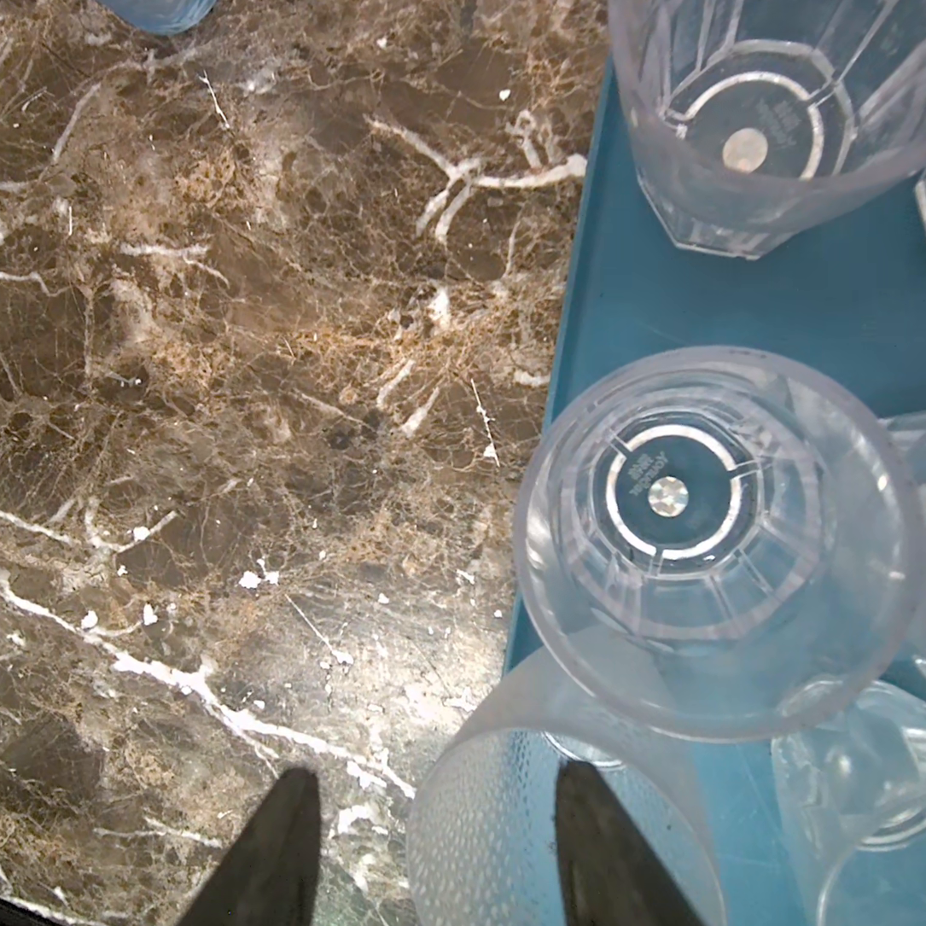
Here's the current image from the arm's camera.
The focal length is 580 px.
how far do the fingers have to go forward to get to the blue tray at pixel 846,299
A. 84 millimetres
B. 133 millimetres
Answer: B. 133 millimetres
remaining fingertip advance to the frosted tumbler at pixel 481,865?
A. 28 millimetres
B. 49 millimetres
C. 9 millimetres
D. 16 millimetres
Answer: A. 28 millimetres
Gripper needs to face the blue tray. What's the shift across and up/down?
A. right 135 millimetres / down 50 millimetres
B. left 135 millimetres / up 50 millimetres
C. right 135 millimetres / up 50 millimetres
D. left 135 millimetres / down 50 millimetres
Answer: C. right 135 millimetres / up 50 millimetres
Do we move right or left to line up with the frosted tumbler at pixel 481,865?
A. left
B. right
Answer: B. right
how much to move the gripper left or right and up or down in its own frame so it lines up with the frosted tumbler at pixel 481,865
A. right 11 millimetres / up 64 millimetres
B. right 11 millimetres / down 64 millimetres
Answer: B. right 11 millimetres / down 64 millimetres
